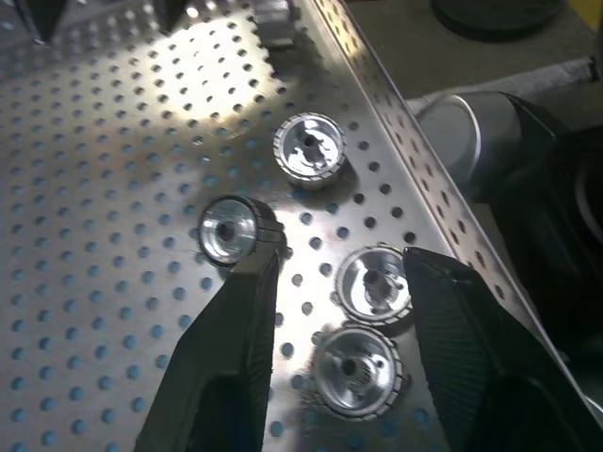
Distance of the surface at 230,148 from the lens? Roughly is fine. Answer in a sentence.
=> I'd estimate 224 mm.
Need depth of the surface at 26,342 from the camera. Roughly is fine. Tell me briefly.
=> Roughly 198 mm.
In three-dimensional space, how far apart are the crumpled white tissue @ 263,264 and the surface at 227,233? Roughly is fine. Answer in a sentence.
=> I can't answer that: there isn't a crumpled white tissue in the photo.
